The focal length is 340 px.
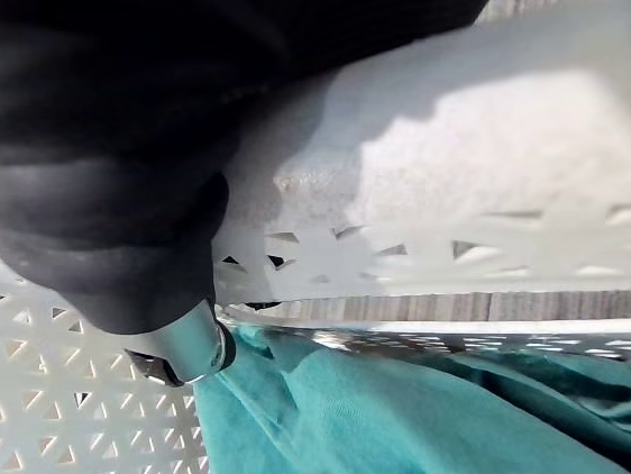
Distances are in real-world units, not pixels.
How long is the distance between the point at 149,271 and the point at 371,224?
0.043m

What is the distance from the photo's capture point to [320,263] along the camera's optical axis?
78 mm

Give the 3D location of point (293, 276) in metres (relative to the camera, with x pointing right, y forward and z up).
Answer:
(-0.006, 0.085, -0.010)

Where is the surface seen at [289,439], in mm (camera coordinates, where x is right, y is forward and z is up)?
(-11, 139, -83)

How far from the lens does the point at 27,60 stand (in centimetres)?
3.5

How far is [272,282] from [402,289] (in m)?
0.033

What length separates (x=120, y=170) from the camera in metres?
0.047

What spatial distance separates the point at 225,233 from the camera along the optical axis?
0.077m

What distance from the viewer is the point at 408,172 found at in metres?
0.064

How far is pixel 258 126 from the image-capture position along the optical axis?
0.063 meters

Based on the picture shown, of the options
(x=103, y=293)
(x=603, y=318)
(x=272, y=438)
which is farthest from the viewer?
(x=272, y=438)

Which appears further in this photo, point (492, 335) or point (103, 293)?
point (492, 335)

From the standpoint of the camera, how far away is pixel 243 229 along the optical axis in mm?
75

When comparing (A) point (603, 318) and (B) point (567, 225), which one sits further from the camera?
(A) point (603, 318)

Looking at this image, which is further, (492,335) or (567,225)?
(492,335)

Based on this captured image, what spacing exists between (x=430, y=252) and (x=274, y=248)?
0.034 meters

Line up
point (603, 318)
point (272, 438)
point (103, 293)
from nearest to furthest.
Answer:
point (103, 293), point (603, 318), point (272, 438)

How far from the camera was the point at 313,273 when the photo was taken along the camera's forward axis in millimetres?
82

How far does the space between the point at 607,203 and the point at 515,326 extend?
0.057 m

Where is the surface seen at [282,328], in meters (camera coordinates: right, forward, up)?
(-0.012, 0.124, -0.034)

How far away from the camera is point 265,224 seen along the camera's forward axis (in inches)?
2.89

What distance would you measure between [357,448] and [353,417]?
0.042ft

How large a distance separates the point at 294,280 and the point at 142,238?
0.128 ft
